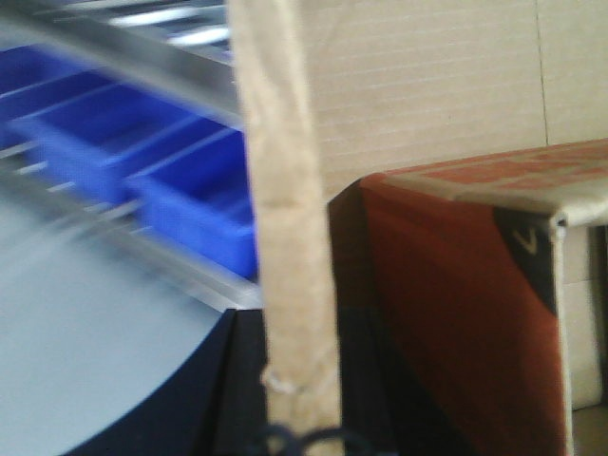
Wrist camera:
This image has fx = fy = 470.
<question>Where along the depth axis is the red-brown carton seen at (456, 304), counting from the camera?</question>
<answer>About 0.135 m.</answer>
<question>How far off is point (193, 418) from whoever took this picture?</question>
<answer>About 0.069 m.</answer>
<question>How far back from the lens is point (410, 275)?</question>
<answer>About 0.173 m.</answer>
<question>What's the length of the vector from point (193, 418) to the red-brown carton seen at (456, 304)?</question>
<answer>About 0.090 m.</answer>
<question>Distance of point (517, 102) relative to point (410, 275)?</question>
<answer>About 0.147 m.</answer>
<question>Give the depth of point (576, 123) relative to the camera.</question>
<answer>About 0.267 m.</answer>
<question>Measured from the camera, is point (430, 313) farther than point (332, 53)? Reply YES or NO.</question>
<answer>NO.</answer>
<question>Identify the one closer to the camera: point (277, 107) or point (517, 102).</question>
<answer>Point (277, 107).</answer>
